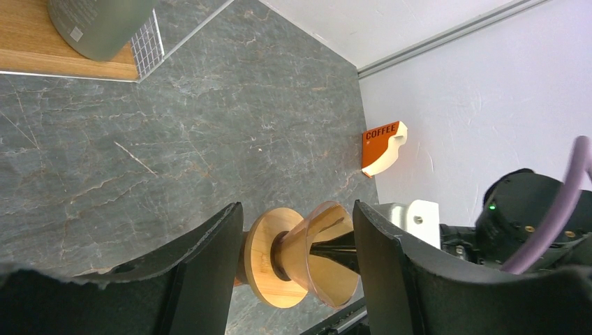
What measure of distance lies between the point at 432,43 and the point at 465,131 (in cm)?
29.2

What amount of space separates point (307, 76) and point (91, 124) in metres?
0.522

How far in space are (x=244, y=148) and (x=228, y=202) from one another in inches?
4.22

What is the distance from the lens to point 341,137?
845mm

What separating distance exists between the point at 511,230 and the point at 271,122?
0.487 m

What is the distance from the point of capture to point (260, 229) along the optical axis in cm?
34.9

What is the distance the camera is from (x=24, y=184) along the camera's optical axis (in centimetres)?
30.1

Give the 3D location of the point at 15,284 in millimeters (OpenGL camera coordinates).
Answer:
(-32, -13, -33)

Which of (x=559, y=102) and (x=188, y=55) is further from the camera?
(x=559, y=102)

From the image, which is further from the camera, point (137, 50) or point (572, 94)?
point (572, 94)

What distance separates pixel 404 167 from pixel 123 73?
31.95 inches

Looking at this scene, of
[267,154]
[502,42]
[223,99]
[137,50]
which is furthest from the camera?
[502,42]

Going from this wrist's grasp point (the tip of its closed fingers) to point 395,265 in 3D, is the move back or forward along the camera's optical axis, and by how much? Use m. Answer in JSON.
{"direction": "back", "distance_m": 0.069}

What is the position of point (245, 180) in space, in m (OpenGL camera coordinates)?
(-0.098, -0.022, -0.533)

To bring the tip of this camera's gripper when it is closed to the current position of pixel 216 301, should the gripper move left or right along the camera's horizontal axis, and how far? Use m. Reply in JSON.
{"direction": "left", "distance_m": 0.026}

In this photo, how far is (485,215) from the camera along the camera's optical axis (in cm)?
22.2

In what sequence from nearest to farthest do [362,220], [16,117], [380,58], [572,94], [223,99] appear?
[362,220] → [16,117] → [223,99] → [572,94] → [380,58]

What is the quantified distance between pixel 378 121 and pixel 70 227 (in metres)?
0.869

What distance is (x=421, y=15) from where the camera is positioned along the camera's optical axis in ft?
2.646

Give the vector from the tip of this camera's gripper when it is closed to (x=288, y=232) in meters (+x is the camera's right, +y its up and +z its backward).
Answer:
(-0.013, -0.057, -0.207)

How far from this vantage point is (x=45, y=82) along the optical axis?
332 mm

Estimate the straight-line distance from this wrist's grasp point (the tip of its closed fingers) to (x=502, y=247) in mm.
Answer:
163

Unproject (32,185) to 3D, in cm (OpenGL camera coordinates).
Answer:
(-27.6, -1.8, -30.6)

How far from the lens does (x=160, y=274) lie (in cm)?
6.3

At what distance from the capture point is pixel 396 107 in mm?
992

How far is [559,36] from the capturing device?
29.28 inches

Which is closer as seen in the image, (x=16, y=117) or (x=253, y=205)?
(x=16, y=117)
